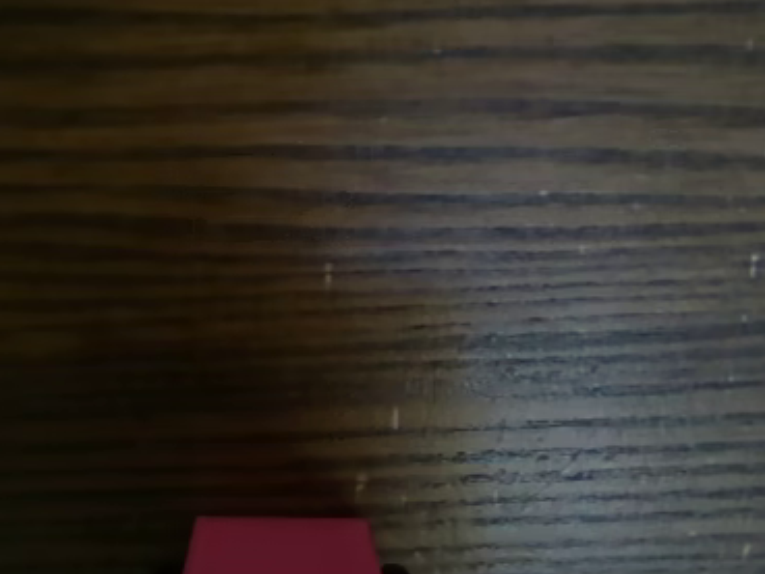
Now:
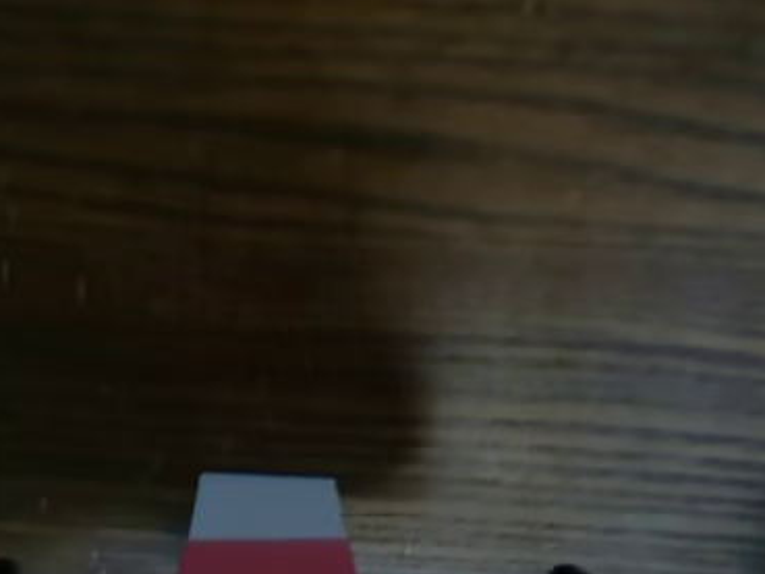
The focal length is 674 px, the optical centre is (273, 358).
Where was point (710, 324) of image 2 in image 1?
out of view
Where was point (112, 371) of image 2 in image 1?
out of view
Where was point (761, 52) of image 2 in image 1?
out of view
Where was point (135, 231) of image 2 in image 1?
out of view
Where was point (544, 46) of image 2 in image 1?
out of view
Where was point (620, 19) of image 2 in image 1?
out of view
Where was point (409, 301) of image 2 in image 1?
out of view
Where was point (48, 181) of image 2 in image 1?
out of view
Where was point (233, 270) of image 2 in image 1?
out of view
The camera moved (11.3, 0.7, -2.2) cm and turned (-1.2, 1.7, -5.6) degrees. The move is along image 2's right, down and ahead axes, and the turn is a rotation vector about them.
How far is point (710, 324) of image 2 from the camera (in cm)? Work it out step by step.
Same point in image 1: out of view, so can't triangulate
Estimated depth ~ 12.4 cm
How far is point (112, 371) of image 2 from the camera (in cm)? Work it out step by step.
Same point in image 1: out of view, so can't triangulate
Estimated depth ~ 12.3 cm
